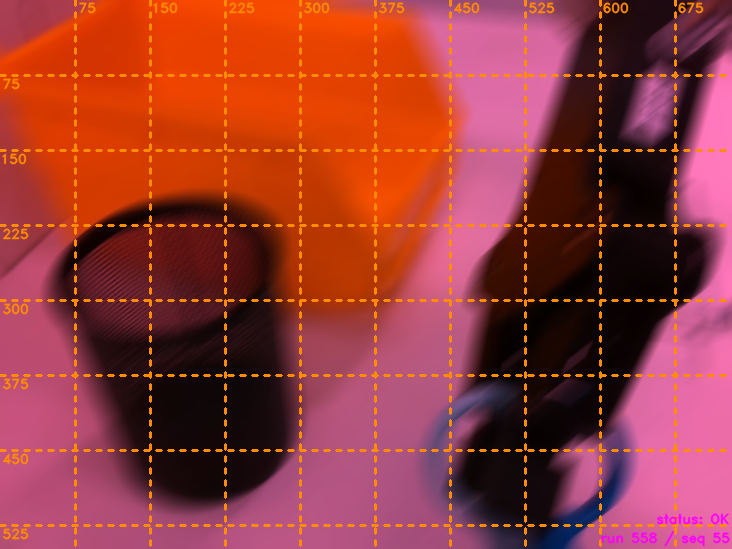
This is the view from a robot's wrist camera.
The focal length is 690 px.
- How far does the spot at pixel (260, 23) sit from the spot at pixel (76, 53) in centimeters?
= 10.7
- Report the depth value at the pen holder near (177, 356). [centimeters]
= 24.2
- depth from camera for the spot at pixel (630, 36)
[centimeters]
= 18.2
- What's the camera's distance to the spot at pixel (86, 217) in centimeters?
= 40.7
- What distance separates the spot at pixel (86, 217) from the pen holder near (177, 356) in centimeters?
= 20.1
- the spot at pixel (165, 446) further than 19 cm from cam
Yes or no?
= Yes
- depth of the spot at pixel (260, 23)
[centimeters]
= 42.1
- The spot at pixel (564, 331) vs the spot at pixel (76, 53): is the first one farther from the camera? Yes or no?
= No
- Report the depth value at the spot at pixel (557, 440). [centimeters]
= 18.6
